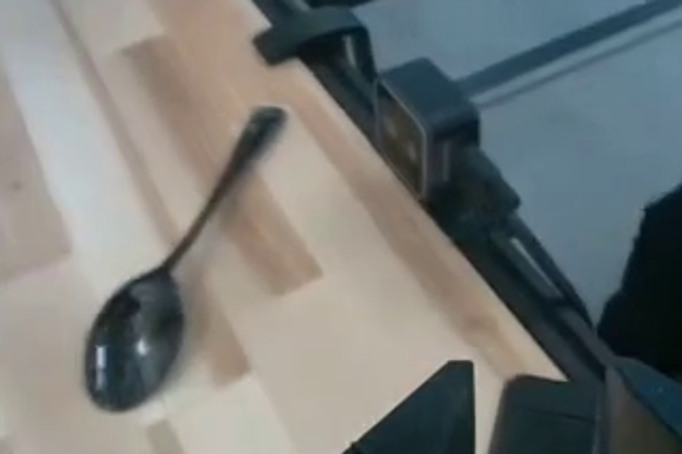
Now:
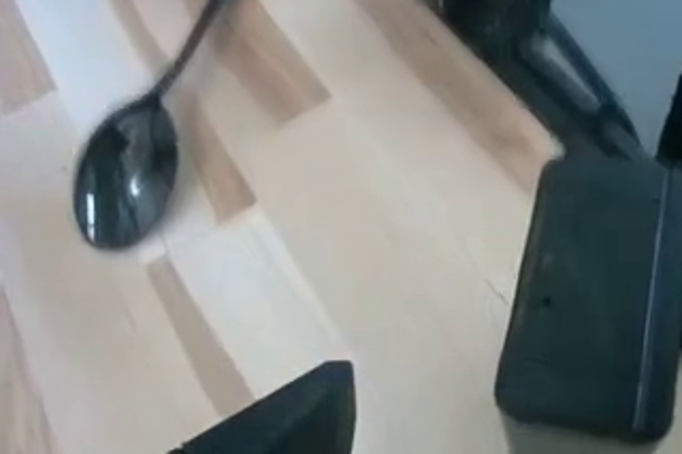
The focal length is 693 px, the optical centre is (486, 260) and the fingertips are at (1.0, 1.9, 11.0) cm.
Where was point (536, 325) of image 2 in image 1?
out of view
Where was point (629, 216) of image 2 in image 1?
[571, 435]
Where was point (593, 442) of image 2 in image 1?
out of view
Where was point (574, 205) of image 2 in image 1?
[527, 425]
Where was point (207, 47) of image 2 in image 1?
[215, 223]
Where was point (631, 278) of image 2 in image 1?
out of view
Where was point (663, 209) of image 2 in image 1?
[598, 426]
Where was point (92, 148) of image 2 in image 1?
[106, 312]
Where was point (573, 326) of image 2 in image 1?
out of view
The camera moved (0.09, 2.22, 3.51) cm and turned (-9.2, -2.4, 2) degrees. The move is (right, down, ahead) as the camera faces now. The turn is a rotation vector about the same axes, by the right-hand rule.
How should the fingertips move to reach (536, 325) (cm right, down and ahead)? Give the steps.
Same point in image 1: out of view, so can't triangulate
Depth by eye ≈ 12.2 cm
Right of the camera = (x − centre x) × depth ÷ focal length = (536 − 486) × 12.2 ÷ 693 = 0.9 cm
Down from the camera = (y − centre y) × depth ÷ focal length = (325 − 260) × 12.2 ÷ 693 = 1.1 cm
From the fingertips = (right, down, depth) − fingertips = (0.9, 1.1, 12.2) − (1.0, 1.9, 11.0) = (-0.1, -0.8, 1.2) cm
Is that point where the fingertips would close? maybe
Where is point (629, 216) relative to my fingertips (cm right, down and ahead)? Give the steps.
Same point in image 1: (571, 435)
Lens distortion: small
With the camera's turn undone = (571, 435) rotated by (9.2, 2.4, -2) degrees = (602, 318)
Parallax in y = 318 − 216 = 102 px
Pixels from centre = 318 − 260 = 58 px
Depth = (focal length × move down − pixels from centre × move ahead) ÷ parallax = (693 × 2.22 − 58 × 3.51) ÷ 102 = (1538.46 − 203.58) ÷ 102 = 1334.88 ÷ 102 = 13.1 cm
Right of the camera = (x − centre x) × depth ÷ focal length = (629 − 486) × 13.1 ÷ 693 = 2.7 cm
Down from the camera = (y − centre y) × depth ÷ focal length = (216 − 260) × 13.1 ÷ 693 = -0.8 cm
From the fingertips = (right, down, depth) − fingertips = (2.7, -0.8, 13.1) − (1.0, 1.9, 11.0) = (1.7, -2.7, 2.1) cm
Is that point where the fingertips would close? no
